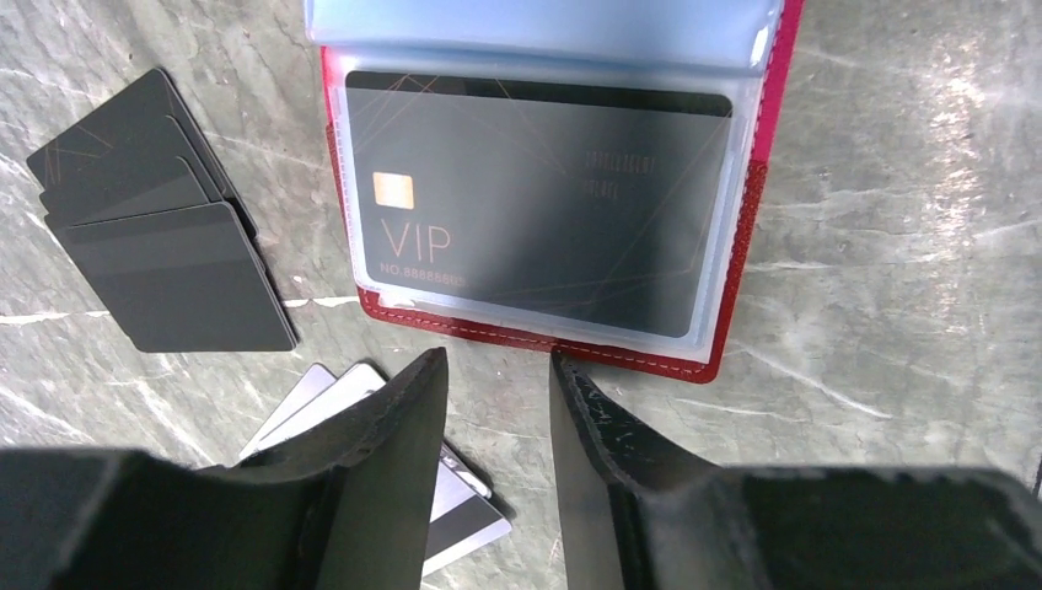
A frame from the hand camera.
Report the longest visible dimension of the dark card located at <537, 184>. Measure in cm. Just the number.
8.5
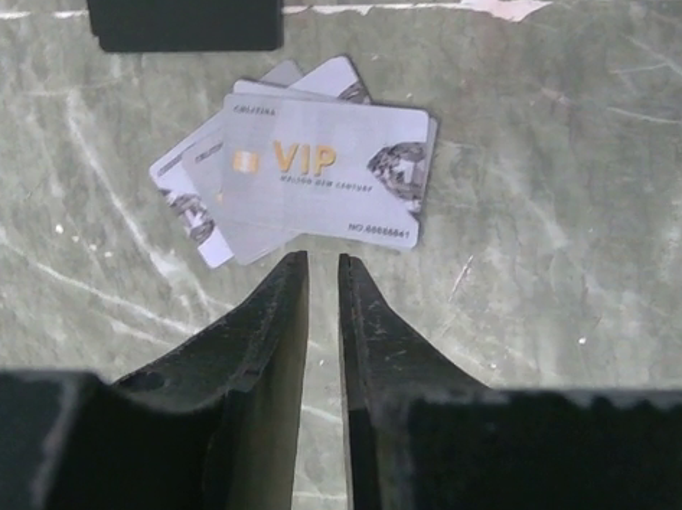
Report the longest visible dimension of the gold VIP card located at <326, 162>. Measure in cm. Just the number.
8.7
